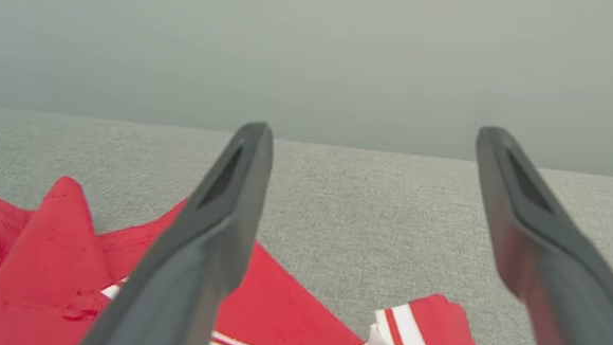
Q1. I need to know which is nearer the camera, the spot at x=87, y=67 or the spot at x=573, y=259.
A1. The spot at x=573, y=259

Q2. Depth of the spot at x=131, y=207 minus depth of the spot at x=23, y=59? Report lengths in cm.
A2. Roughly -39.6 centimeters

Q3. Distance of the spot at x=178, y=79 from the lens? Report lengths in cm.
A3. Roughly 71.4 centimeters

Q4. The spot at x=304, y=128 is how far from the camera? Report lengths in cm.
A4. Roughly 70.1 centimeters

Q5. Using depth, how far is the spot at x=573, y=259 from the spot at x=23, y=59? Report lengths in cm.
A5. Roughly 84.4 centimeters

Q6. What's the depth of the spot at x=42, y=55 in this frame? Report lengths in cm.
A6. Roughly 75.4 centimeters

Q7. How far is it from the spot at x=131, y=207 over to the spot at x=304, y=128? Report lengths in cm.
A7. Roughly 35.9 centimeters

